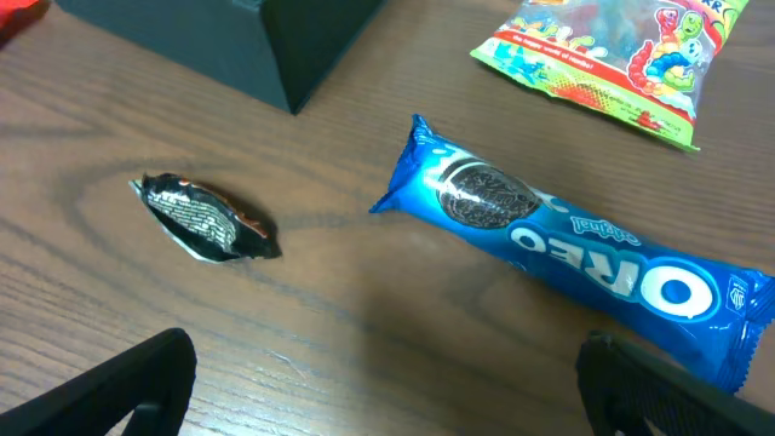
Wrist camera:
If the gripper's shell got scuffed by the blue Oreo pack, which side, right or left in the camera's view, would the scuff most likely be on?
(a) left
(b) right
b
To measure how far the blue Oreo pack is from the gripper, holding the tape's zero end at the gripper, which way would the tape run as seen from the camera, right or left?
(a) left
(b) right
b
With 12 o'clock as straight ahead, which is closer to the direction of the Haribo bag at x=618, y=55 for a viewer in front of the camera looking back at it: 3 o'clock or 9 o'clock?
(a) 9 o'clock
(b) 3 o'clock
a
